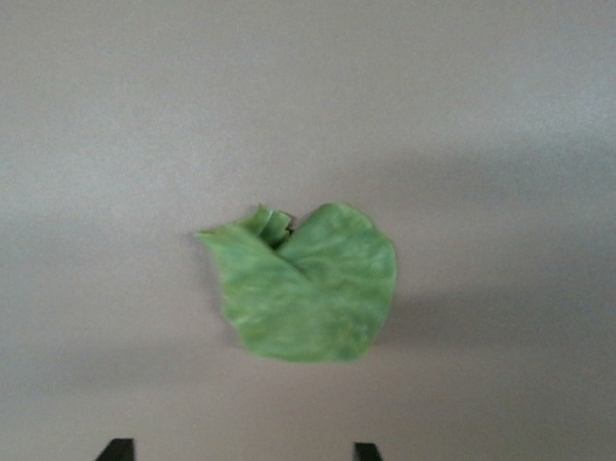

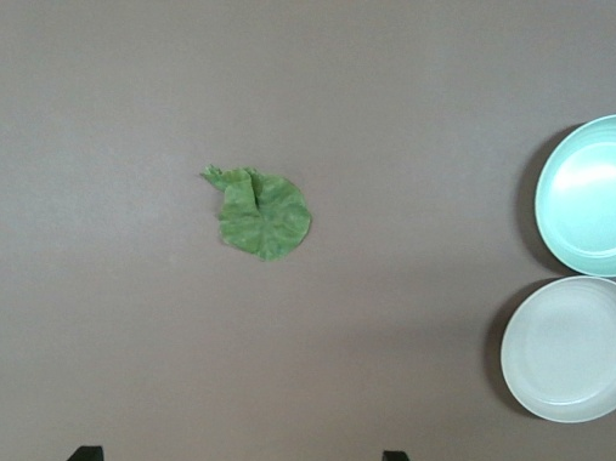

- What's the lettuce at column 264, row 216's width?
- The lettuce at column 264, row 216 measures 11.2 centimetres across.
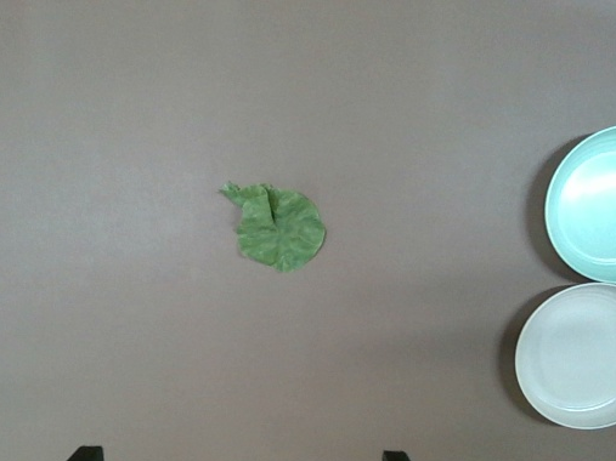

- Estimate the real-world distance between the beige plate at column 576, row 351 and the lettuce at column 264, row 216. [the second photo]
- Between the beige plate at column 576, row 351 and the lettuce at column 264, row 216, the distance is 45.3 centimetres.
